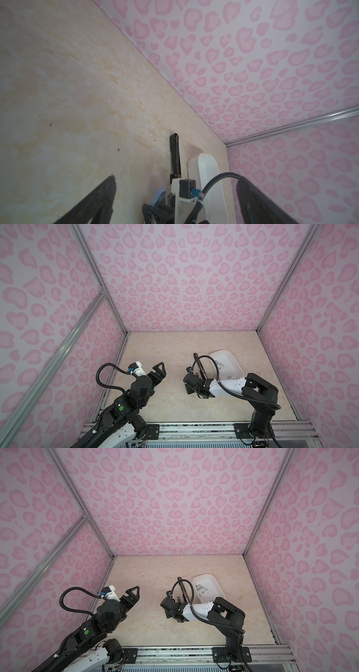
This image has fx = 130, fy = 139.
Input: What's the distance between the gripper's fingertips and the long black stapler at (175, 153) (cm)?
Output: 37.8 cm
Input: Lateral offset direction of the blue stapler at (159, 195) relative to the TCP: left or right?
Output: left
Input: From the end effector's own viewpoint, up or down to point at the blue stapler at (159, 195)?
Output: down
